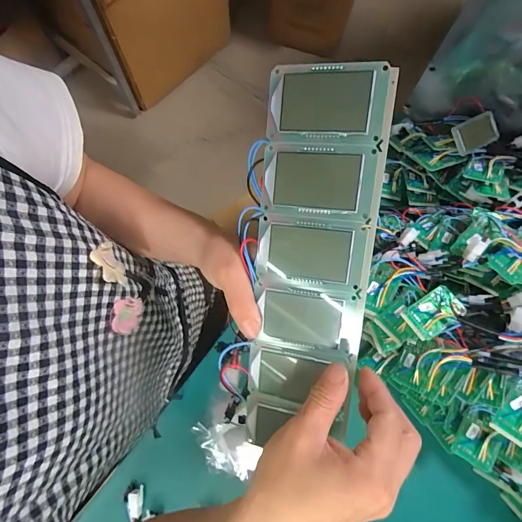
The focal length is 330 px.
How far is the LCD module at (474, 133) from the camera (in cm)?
53.1
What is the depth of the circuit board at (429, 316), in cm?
45.5
